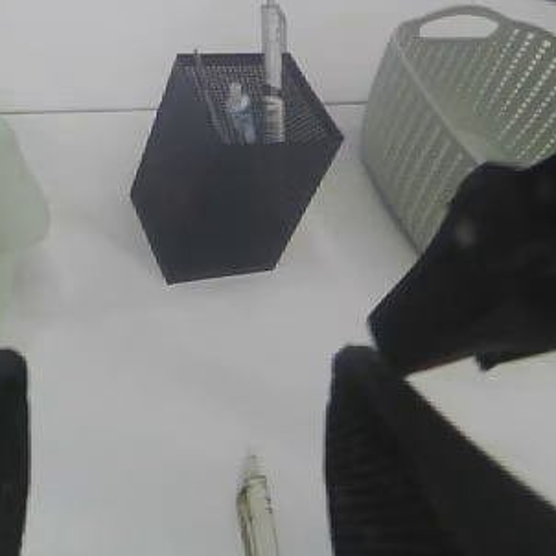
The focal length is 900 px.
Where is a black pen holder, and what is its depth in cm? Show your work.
Position in the image: (221, 203)
Edges: (147, 141), (311, 196)
Apparent size = sqrt((311 - 147)**2 + (196 - 141)**2) = 173 px
Real size ~ 9.6 cm
Distance from the camera = focal length * real size / apparent size = 900 * 9.6 / 173 = 49.9 cm
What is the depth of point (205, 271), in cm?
51.1
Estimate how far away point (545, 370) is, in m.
0.537
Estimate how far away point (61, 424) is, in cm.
43.1
